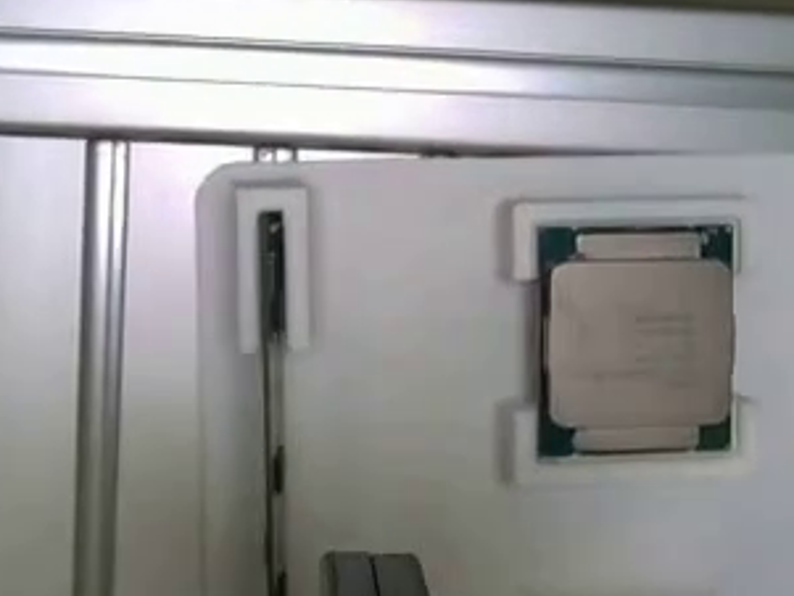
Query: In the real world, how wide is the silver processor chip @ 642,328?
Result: About 1.6 in.
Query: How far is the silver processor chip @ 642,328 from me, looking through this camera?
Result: About 9.1 in.
